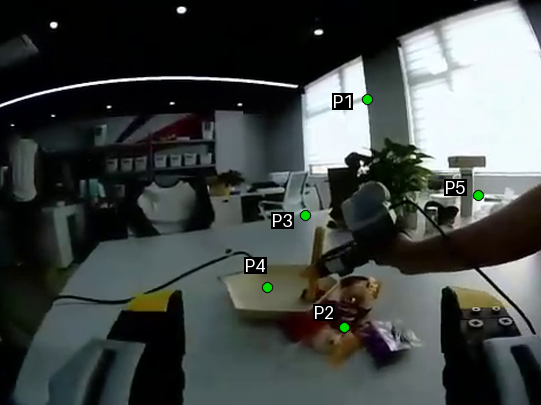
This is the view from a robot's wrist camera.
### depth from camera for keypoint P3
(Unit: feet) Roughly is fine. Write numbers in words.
four feet

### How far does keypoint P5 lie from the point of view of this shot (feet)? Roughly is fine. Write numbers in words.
four feet

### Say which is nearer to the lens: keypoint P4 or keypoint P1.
keypoint P4

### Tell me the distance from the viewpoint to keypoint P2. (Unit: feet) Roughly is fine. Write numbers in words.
one foot

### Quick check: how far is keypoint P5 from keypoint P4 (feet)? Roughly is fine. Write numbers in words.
five feet

